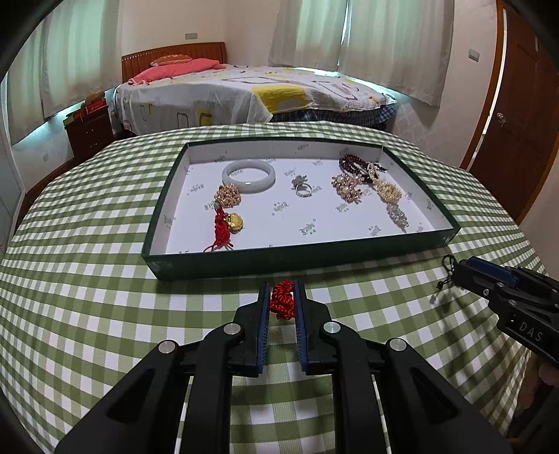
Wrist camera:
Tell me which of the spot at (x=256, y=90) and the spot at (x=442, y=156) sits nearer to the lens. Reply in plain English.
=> Of the spot at (x=442, y=156) and the spot at (x=256, y=90), the one nearer the lens is the spot at (x=256, y=90).
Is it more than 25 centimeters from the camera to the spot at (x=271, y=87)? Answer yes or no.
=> Yes
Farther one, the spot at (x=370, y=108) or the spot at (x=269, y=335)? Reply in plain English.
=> From the camera's viewpoint, the farther of the spot at (x=370, y=108) and the spot at (x=269, y=335) is the spot at (x=370, y=108).
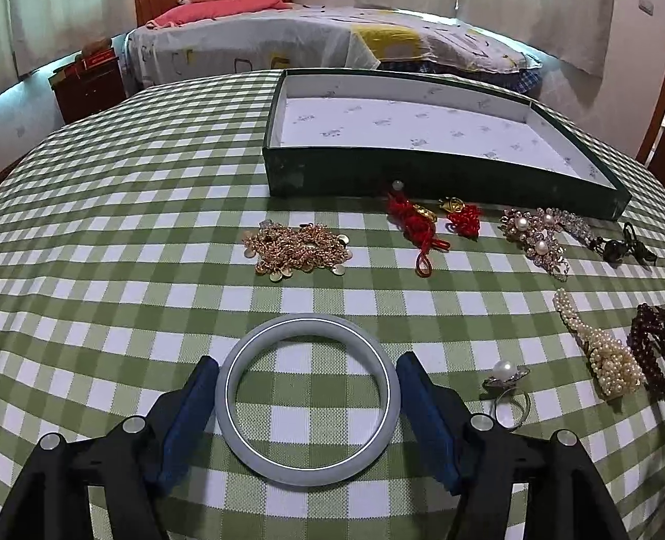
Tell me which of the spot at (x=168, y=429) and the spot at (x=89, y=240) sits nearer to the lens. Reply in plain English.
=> Of the spot at (x=89, y=240) and the spot at (x=168, y=429), the one nearer the lens is the spot at (x=168, y=429).
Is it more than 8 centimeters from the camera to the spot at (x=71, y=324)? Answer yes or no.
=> Yes
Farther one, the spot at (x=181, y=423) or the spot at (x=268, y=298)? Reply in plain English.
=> From the camera's viewpoint, the farther of the spot at (x=181, y=423) and the spot at (x=268, y=298) is the spot at (x=268, y=298).
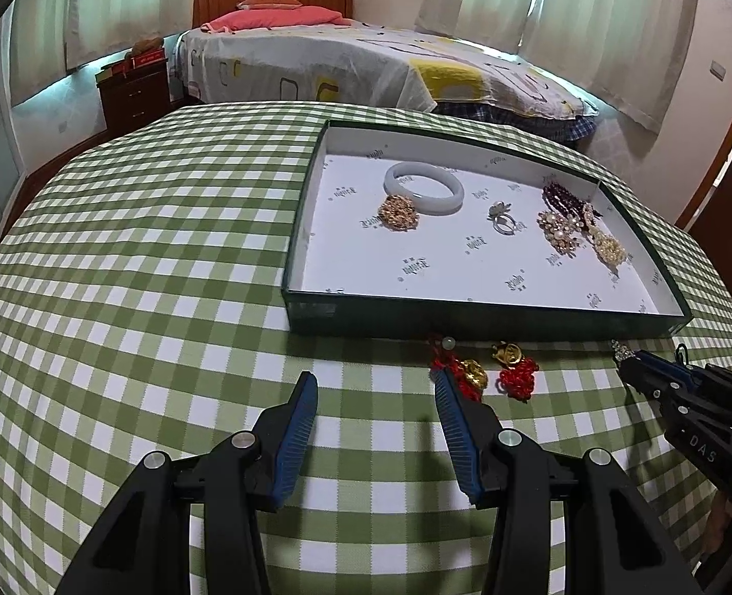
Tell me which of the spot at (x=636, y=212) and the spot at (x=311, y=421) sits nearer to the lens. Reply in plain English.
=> Of the spot at (x=311, y=421) and the spot at (x=636, y=212), the one nearer the lens is the spot at (x=311, y=421).
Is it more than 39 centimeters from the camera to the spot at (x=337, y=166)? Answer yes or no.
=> No
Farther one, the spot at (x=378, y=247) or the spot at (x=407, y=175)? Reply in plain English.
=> From the camera's viewpoint, the farther of the spot at (x=378, y=247) and the spot at (x=407, y=175) is the spot at (x=407, y=175).
